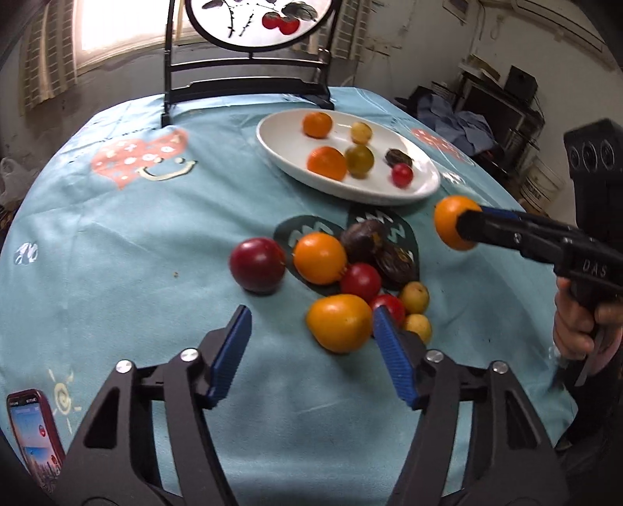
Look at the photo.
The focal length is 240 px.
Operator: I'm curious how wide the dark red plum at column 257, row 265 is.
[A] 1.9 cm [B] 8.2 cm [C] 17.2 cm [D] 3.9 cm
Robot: [D]
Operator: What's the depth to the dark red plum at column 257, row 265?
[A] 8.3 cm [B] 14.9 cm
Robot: [B]
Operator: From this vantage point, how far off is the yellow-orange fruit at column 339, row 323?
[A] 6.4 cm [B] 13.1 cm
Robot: [B]
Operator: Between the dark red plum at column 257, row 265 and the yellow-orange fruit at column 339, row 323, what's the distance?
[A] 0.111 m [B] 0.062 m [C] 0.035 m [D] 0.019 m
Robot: [B]
